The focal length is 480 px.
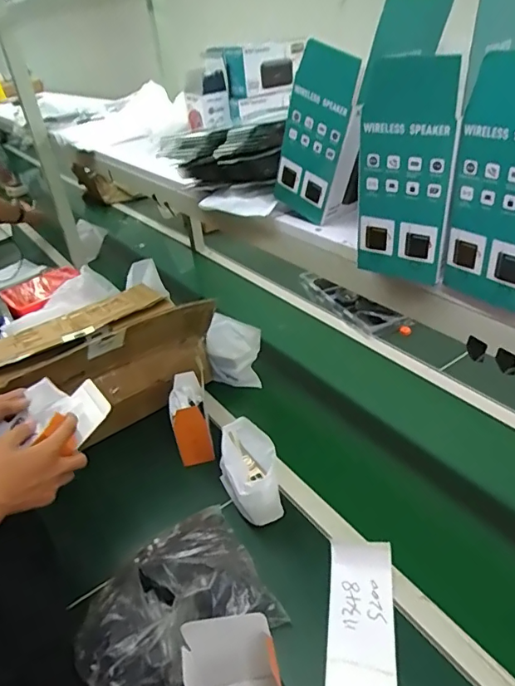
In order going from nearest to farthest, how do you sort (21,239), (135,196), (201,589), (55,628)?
1. (55,628)
2. (201,589)
3. (21,239)
4. (135,196)

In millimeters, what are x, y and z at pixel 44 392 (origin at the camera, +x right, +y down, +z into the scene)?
(-307, 71, 696)

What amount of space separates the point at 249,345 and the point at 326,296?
0.427 m

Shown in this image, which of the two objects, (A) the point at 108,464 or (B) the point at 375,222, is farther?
(A) the point at 108,464

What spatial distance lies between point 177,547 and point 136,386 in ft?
1.219

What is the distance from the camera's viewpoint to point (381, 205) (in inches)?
17.82

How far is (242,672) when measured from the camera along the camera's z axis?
0.626 meters

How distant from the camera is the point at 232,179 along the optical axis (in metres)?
0.688

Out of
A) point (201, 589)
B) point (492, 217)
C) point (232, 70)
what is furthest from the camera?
point (232, 70)

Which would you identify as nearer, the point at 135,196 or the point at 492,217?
the point at 492,217

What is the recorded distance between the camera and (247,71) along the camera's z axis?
965 mm

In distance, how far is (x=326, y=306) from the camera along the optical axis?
56.58 inches

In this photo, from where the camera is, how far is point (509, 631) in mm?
1029

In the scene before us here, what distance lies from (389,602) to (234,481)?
0.288m

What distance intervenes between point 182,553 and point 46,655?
0.213 m

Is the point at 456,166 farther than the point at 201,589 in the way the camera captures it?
No

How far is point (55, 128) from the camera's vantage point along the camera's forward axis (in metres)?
1.533

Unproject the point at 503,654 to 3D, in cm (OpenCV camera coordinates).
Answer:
(52.1, 66.0, 102.3)

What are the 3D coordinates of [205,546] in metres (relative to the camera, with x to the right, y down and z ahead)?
(-0.081, 0.315, 0.749)

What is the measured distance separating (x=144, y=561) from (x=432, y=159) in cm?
69.6

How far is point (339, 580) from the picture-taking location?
2.411ft

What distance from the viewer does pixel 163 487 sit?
0.981 meters

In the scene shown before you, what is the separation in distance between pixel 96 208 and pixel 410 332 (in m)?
1.983
